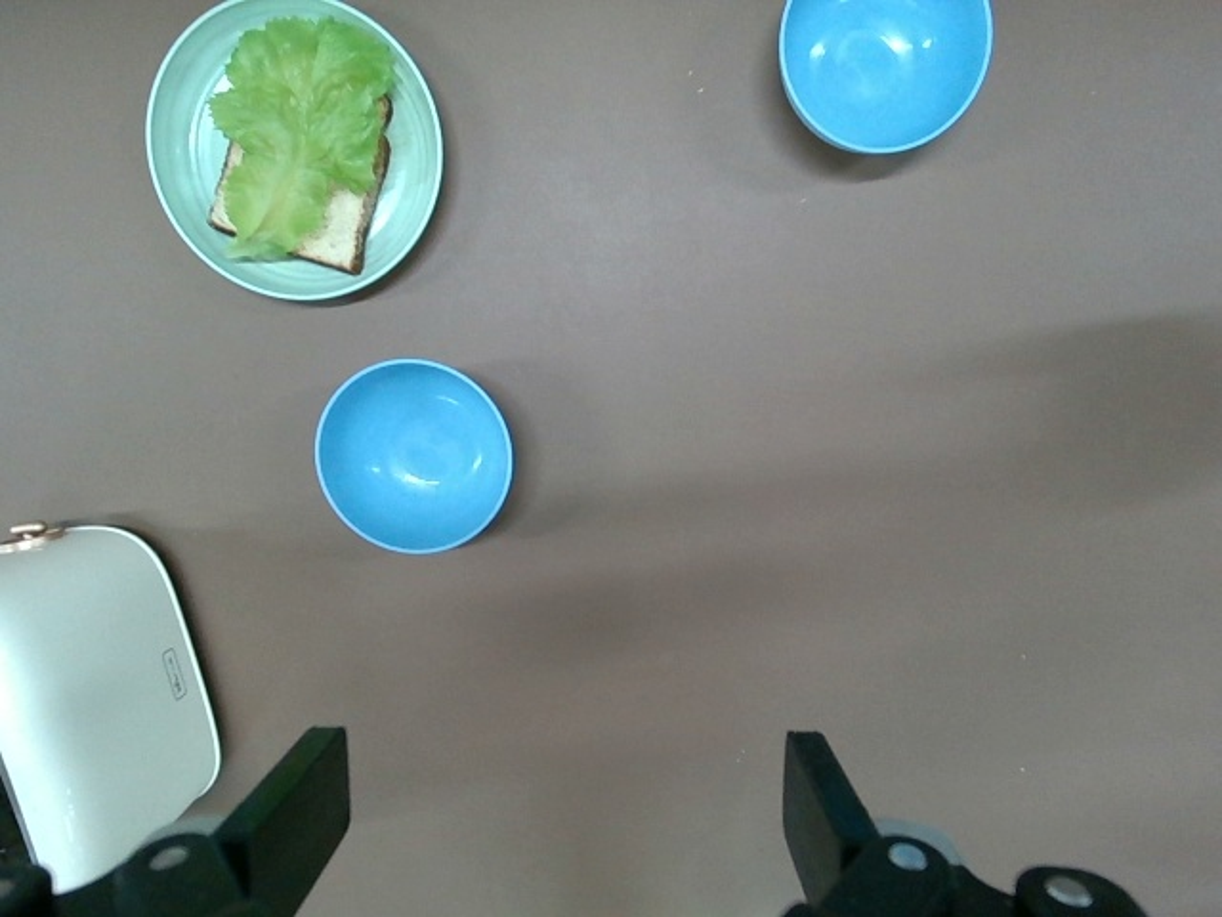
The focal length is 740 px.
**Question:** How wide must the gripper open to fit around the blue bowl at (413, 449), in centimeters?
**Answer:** 13.2 cm.

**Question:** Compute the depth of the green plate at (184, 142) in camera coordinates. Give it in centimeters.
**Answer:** 50.8 cm.

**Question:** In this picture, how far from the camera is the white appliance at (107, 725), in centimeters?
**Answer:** 47.3 cm.

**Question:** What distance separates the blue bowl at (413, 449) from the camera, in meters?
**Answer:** 0.545 m.

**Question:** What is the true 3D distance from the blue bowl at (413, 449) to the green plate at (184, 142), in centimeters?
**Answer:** 26.3 cm.

